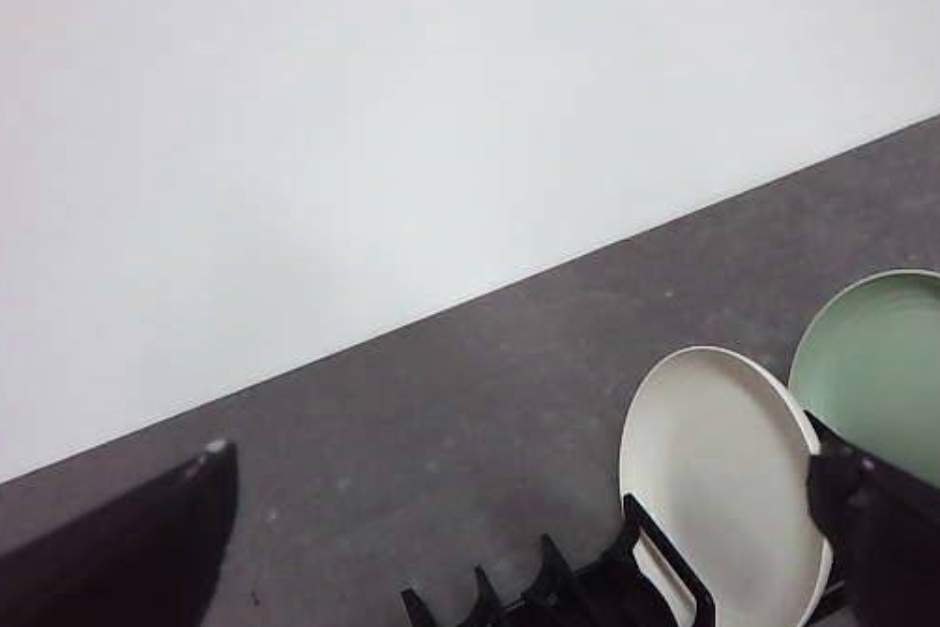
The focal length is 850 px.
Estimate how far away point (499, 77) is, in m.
0.85
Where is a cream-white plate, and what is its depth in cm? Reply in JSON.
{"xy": [716, 448], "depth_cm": 59.1}
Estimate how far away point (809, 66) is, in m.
1.02
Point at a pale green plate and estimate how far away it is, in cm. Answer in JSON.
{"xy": [912, 367], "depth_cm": 62.7}
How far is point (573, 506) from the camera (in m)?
0.71
